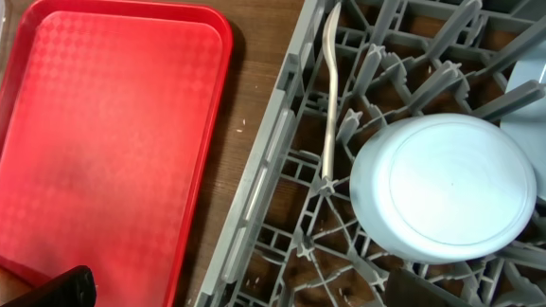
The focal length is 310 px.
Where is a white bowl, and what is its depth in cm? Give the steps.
Pixel: (444, 178)
Opposite edges: (432, 115), (453, 261)
Size in the image = √((453 − 432)² + (261 − 115)²) = 148 px
Physical size ≈ 9.8 cm
Depth = focal length × physical size / size in the image = 310 × 9.8 / 148 = 20.5 cm
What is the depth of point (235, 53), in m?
0.35
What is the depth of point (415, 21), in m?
0.30
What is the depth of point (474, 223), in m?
0.20
